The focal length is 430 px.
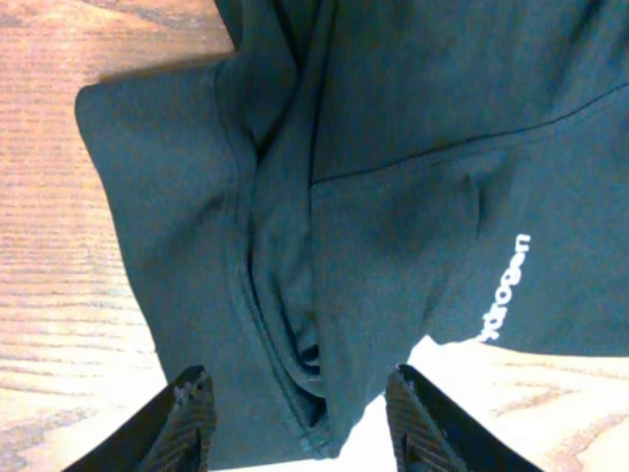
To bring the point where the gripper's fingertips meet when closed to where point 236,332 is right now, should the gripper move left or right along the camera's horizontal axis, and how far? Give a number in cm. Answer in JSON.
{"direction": "left", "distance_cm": 3.2}

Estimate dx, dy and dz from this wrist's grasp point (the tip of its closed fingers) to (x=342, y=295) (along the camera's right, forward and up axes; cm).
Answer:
(1.5, 8.1, 0.9)

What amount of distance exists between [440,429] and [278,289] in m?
0.129

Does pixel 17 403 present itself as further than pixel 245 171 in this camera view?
Yes

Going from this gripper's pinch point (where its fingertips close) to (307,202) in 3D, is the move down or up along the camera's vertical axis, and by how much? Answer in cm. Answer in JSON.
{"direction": "up", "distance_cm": 4.8}

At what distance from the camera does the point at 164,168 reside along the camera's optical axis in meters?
0.198

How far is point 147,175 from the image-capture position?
19.9 centimetres

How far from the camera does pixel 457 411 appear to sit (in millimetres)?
71

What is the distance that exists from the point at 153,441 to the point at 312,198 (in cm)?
13.3

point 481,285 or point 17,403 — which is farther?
point 17,403

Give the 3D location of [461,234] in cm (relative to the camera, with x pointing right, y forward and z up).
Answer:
(6.1, 17.7, 0.1)

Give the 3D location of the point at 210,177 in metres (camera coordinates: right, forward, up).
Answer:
(-0.048, 0.195, 0.027)

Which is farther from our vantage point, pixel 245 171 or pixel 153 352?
pixel 153 352

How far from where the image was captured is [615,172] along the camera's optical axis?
0.207 m

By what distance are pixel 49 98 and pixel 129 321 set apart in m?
0.113

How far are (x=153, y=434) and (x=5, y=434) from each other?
0.214 meters

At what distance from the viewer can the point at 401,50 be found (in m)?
0.193

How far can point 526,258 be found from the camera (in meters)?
0.190

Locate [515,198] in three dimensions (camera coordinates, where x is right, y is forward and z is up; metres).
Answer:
(0.088, 0.189, 0.016)

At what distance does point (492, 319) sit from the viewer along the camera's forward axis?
0.191 metres

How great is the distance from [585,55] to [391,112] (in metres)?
0.095

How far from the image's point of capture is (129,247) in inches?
7.98

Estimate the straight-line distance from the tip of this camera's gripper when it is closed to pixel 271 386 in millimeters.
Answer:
105

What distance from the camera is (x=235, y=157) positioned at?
7.55 inches

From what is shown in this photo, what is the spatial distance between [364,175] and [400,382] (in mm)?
114
